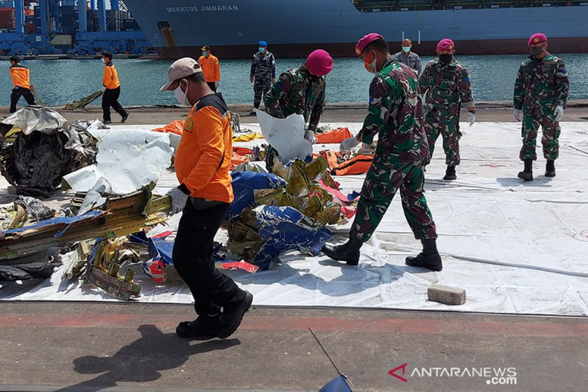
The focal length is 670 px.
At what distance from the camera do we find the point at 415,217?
214 inches

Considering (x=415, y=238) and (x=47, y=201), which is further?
(x=47, y=201)

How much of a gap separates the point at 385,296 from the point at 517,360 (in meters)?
1.23

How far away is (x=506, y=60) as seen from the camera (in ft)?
186

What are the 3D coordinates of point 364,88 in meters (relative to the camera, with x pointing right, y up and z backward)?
(3.65, 5.58, -34.94)

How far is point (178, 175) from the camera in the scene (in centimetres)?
410

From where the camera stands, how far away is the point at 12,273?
5.00 metres

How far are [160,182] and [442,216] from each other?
12.5ft

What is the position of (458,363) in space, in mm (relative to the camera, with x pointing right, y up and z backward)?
(956, -970, -3906)

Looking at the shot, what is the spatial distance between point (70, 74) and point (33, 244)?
2093 inches

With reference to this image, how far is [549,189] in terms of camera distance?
8195 mm

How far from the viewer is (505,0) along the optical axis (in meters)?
61.0

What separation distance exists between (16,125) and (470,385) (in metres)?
6.15

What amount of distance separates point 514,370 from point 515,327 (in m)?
0.63

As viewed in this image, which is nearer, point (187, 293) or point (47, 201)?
point (187, 293)

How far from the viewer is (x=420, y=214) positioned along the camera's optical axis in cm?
541

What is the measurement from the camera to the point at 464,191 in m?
8.21

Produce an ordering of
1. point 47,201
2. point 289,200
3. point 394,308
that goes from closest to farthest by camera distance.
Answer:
point 394,308 < point 289,200 < point 47,201

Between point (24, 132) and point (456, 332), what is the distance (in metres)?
5.59

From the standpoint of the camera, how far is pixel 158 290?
505cm

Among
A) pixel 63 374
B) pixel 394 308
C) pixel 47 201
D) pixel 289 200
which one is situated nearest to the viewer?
pixel 63 374

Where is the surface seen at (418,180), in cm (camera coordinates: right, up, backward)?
(99, 12, -533)
